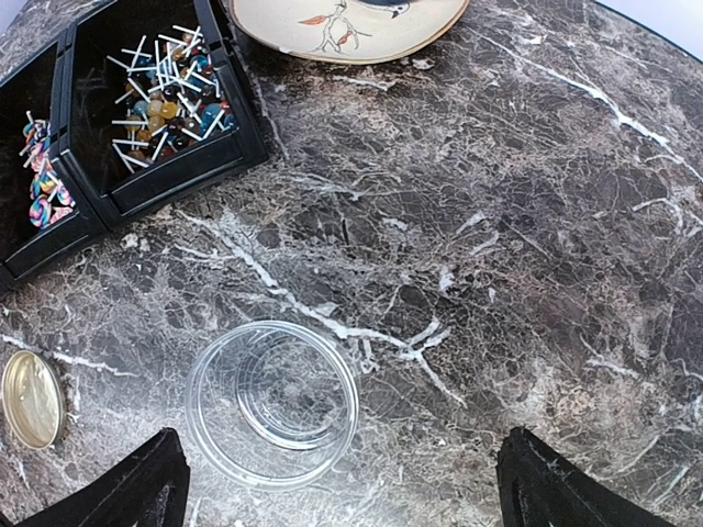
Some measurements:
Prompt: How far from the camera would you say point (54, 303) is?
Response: About 9.8in from the camera.

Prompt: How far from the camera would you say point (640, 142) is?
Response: About 8.9in from the camera.

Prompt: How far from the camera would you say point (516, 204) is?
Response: About 9.0in from the camera.

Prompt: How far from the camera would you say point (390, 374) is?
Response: About 8.5in from the camera.

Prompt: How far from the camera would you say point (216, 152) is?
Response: About 8.3in from the camera.

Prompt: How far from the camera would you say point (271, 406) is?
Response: About 8.7in from the camera.

